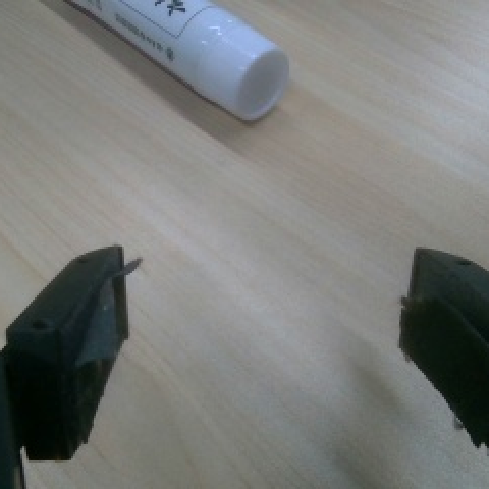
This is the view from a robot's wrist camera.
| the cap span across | 31 millimetres. |
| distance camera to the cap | 148 millimetres. |
